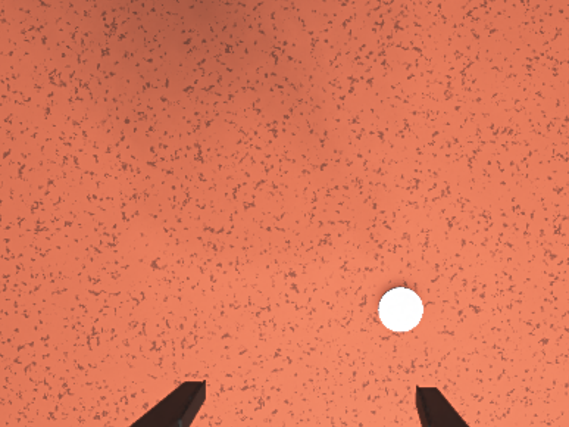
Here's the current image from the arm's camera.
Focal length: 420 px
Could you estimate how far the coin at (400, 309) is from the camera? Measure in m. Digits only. 0.211
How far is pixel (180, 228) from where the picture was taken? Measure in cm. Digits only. 22.4
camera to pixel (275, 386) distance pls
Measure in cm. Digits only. 22.3
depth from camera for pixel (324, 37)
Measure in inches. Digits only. 8.3
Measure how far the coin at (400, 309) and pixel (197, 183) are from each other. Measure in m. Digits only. 0.122
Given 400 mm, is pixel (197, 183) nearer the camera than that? Yes
